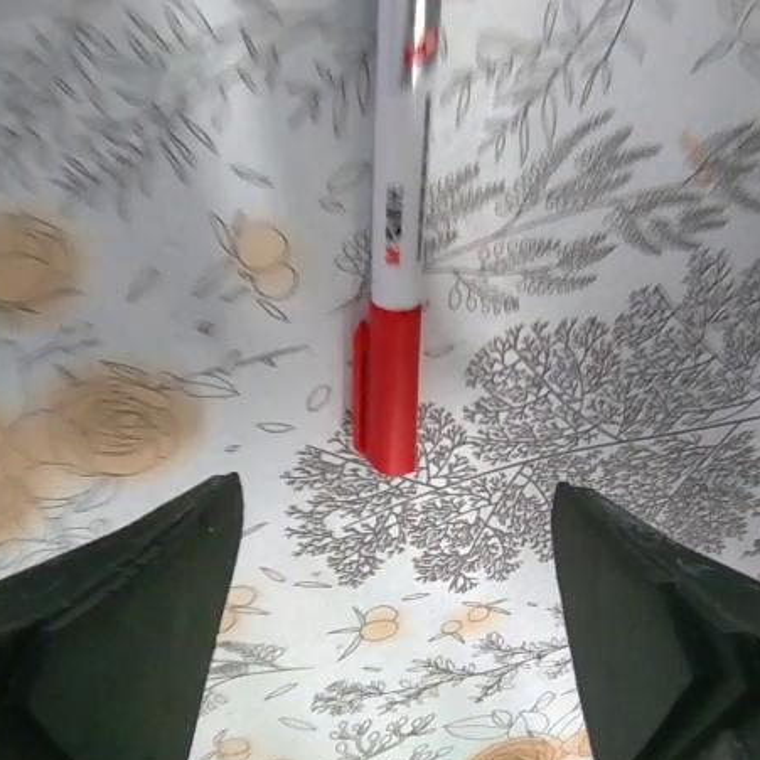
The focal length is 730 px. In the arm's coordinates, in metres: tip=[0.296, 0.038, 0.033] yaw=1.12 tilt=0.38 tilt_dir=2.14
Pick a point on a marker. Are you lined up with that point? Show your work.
Marker: at (386, 336)
Going straight down, the gripper lands at: (375, 451)
Offset right in the image ≈ 0.003 m
Offset up in the image ≈ 0.027 m
Image right, in the arm's axes = (cos(yaw), sin(yaw)) = (cos(1.12), sin(1.12)) = (0.436, 0.900)
Image up, in the arm's axes = (-sin(yaw), cos(yaw)) = (-0.900, 0.436)
Move = offset right * image right + offset up * image up = 0.003 * (0.436, 0.900) + 0.027 * (-0.900, 0.436) = (-0.023, 0.014) m
Target = tip + move = (0.296, 0.038) + (-0.023, 0.014) = (0.273, 0.052) m
Length of the move = sqrt((-0.023)^2 + 0.014^2) = 0.027 m
Lined up (within 0.02 m)? 0.027 >= 0.02, so no
